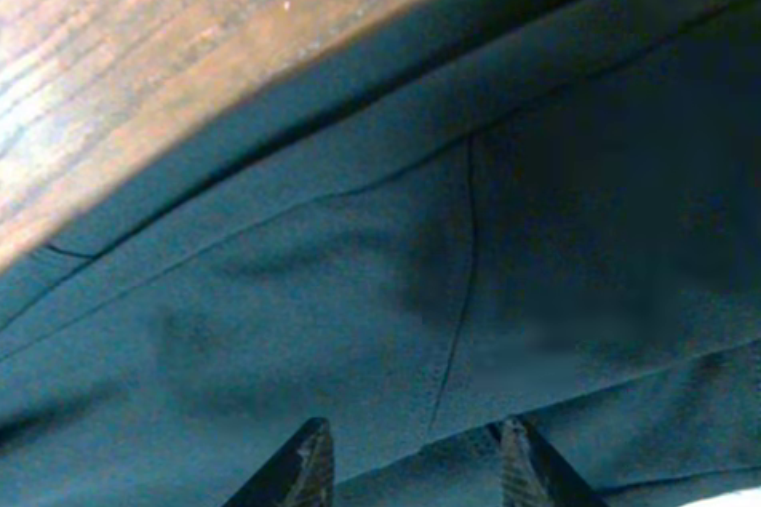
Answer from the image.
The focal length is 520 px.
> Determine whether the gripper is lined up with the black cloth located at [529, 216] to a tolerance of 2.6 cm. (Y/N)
N
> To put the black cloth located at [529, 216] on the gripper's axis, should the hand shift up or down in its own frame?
In gripper coordinates, the vertical direction toward the black cloth located at [529, 216] is up.
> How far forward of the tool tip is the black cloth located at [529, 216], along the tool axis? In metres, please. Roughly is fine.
The black cloth located at [529, 216] lies ahead of the gripper tips, along the gripper axis, by 0.04 m.
